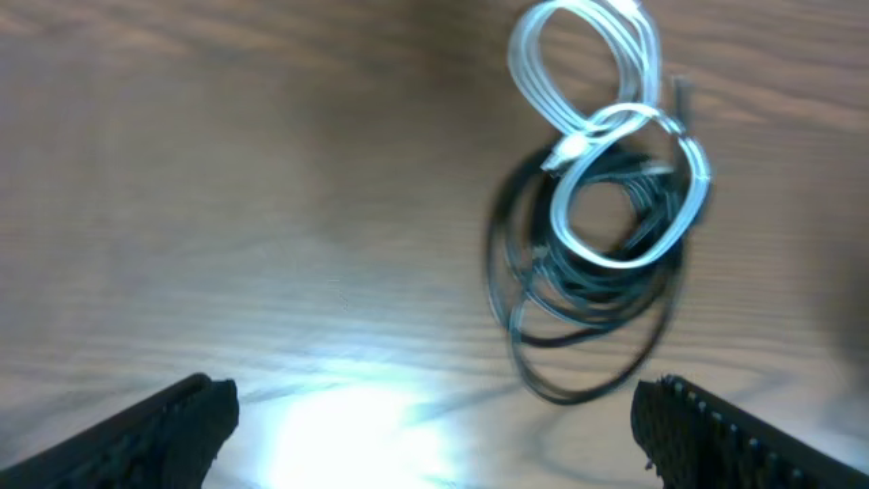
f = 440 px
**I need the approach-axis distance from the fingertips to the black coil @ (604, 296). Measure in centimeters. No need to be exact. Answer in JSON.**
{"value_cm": 17}

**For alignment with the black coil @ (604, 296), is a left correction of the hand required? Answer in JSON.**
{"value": false}

